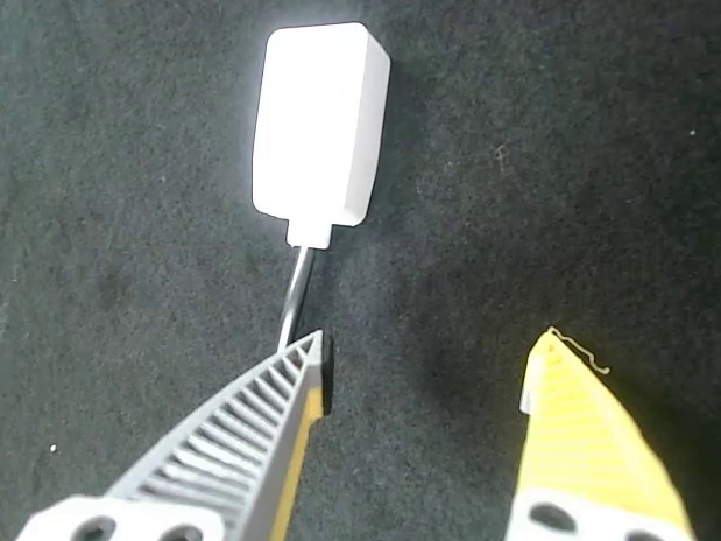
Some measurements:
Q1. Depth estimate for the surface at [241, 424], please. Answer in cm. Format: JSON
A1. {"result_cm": 9.5}

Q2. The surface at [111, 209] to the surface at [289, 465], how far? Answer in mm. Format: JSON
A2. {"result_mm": 128}

